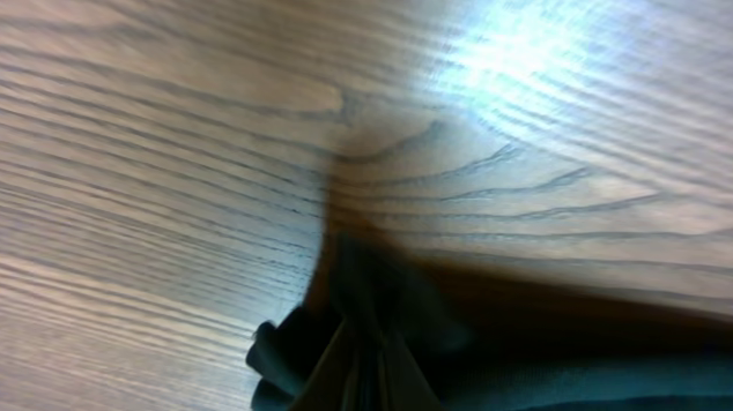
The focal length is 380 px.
point (453, 16) camera depth:
129 millimeters
range to point (502, 68):
134 millimeters
camera-nearest of point (574, 314) and point (317, 66):
point (317, 66)
sensor-to-point (124, 318) distance:
192 millimeters
point (404, 125) camera range:
145 millimeters
range point (502, 68) to point (453, 16):
25 millimeters
